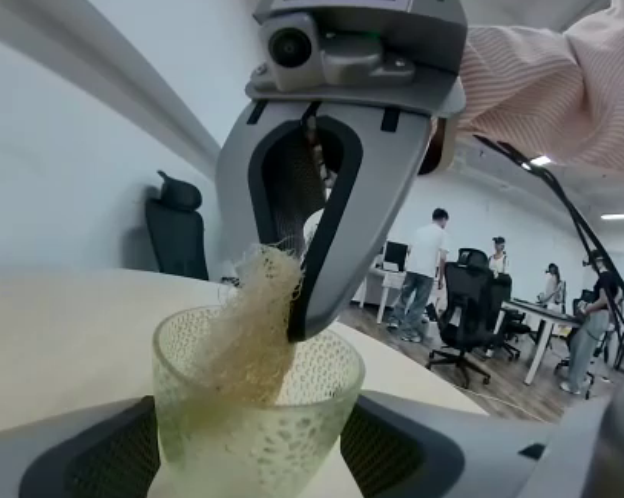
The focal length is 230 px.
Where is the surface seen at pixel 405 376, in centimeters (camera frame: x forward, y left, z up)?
(28.0, -13.0, -16.1)

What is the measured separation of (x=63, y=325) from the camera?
6.69 inches

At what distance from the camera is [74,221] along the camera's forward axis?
0.530 m

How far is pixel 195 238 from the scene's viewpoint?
119.0 centimetres

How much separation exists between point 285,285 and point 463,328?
2144 millimetres

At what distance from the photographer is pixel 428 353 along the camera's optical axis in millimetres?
2386

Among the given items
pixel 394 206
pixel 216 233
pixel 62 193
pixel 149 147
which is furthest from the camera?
pixel 216 233

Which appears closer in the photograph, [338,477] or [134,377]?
[338,477]

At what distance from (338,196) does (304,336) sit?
0.064m

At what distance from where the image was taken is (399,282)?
341.2cm

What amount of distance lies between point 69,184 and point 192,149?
956 millimetres

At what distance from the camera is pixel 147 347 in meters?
0.200

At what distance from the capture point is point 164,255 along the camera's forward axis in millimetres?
873

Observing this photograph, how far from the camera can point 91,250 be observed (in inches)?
24.60

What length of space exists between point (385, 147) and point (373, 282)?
4.084 m

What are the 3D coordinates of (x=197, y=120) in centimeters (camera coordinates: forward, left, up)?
(106.9, 56.7, 70.7)

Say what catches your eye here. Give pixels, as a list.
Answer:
- cup [252,468]
- scrubber [252,322]

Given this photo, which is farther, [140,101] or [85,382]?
[140,101]
